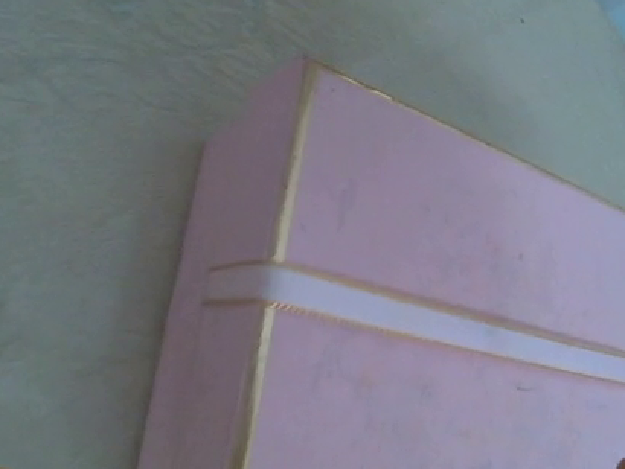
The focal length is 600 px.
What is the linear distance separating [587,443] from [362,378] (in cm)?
9.0

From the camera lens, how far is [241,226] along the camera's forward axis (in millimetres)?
152

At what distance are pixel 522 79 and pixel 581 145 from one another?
52 mm

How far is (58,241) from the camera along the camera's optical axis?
17.7 centimetres

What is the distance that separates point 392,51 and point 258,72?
66 millimetres

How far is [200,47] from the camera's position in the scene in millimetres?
209

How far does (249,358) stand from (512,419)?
84 millimetres

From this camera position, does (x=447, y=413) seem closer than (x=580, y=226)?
Yes

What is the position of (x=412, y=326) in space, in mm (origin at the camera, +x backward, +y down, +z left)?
(-150, 23, -25)

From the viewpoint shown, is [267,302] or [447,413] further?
[447,413]

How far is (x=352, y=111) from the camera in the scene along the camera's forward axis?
5.84 inches

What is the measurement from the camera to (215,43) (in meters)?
0.212

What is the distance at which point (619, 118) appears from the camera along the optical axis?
33.6 centimetres

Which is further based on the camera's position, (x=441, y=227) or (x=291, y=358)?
(x=441, y=227)

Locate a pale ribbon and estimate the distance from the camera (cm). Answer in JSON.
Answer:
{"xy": [433, 325], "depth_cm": 15.3}

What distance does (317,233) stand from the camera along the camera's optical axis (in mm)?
139

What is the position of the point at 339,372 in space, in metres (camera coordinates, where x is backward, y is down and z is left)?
(-0.138, 0.032, -0.006)

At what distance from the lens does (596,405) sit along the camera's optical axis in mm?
185
